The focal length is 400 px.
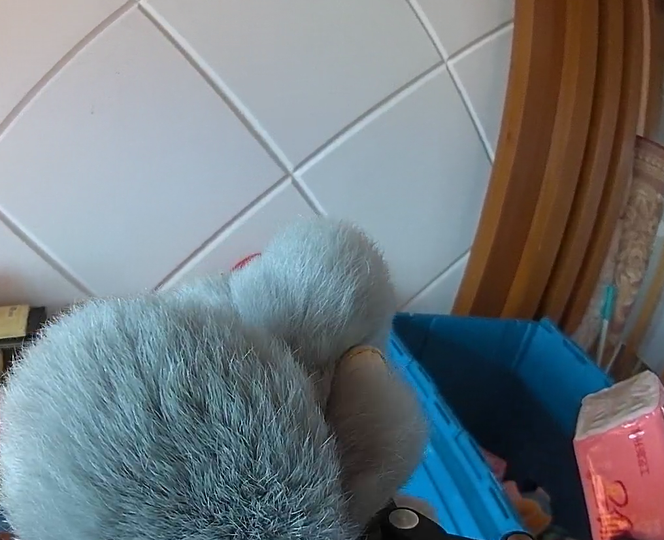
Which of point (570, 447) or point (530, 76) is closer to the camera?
point (570, 447)

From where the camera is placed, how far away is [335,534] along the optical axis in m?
0.056

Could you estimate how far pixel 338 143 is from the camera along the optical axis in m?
0.749

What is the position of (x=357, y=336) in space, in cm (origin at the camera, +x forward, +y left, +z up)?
(9.4, -0.6, -1.5)

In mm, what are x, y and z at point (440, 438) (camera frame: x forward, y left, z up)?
(365, -113, -160)

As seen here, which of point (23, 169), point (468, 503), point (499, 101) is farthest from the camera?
point (499, 101)

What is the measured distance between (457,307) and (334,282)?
2.961 feet

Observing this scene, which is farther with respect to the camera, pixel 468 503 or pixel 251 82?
pixel 251 82

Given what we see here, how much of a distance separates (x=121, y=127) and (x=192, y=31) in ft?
0.674

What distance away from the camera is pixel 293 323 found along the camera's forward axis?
0.084 metres

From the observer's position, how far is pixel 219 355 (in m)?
0.059

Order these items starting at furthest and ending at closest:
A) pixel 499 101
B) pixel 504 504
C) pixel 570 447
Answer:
pixel 499 101 > pixel 570 447 > pixel 504 504

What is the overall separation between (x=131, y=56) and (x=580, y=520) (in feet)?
3.516

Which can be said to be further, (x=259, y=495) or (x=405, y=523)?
(x=405, y=523)

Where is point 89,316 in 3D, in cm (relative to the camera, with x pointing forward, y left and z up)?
(5.8, 4.0, -0.7)

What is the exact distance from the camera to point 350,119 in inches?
29.13

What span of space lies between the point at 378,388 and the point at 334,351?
0.044 ft

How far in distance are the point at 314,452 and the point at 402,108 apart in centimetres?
81.1

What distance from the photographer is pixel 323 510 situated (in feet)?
0.184

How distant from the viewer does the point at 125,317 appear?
0.192 ft

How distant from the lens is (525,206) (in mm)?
846

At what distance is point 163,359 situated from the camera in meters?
0.055

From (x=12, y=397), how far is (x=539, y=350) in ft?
2.628
